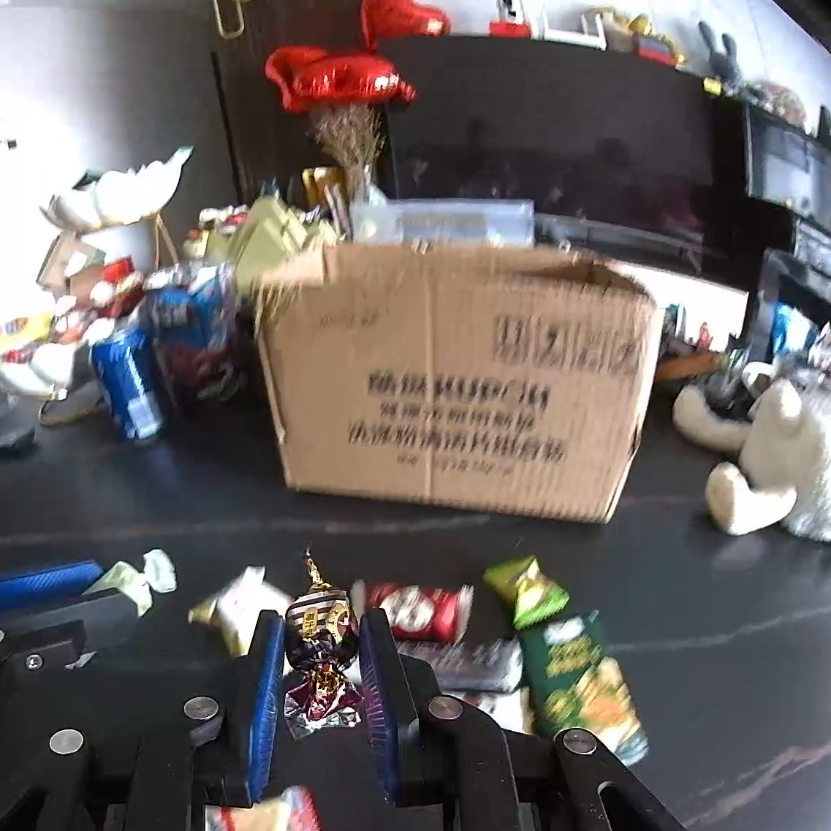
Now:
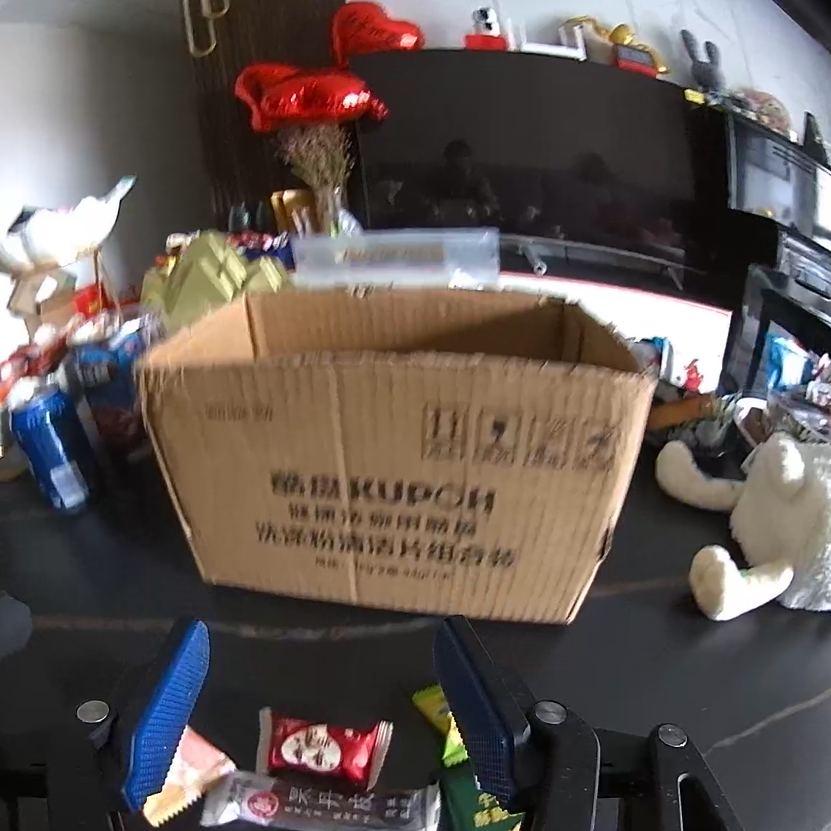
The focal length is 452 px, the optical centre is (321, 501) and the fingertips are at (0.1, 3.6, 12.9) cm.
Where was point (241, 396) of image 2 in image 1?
[352, 306]
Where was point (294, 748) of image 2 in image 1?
[392, 606]
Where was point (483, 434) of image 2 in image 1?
[540, 340]
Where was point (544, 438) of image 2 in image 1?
[585, 344]
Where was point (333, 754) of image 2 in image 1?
[426, 610]
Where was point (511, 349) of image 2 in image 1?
[558, 278]
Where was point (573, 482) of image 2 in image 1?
[608, 384]
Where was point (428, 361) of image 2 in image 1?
[500, 280]
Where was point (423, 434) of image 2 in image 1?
[495, 339]
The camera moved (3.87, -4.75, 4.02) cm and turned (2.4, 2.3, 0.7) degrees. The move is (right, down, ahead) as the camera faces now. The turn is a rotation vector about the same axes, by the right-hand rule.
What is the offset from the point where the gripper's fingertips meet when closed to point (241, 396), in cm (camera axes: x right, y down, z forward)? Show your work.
Match in image 1: (352, 306)
Lens distortion: small
With the camera's turn undone = (352, 306) rotated by (-2.4, -2.3, -0.7) degrees = (331, 328)
Shift in x = 331 - 241 = 90 px
Pixels from centre = 331 - 321 = 10 px
Depth = (focal length * move right - pixels from centre * move ahead) / shift = (452 * 3.87 - 10 * 4.02) / 90 = (1749.24 - 40.2) / 90 = 1709.04 / 90 = 19.0 cm
Right of the camera: about -3.5 cm
Down from the camera: about -4.5 cm
Offset = (right, down, depth) - fingertips = (-3.5, -4.5, 19.0) - (0.1, 3.6, 12.9) = (-3.6, -8.1, 6.1) cm
Is that point where the fingertips would close? no
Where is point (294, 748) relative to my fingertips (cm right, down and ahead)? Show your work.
Match in image 1: (392, 606)
Lens distortion: too large to triangulate
Depth by eye: about 18.0 cm
Right of the camera: about -1.2 cm
Down from the camera: about 11.1 cm
Offset = (right, down, depth) - fingertips = (-1.2, 11.1, 18.0) - (0.1, 3.6, 12.9) = (-1.3, 7.5, 5.1) cm
Is that point where the fingertips would close? no
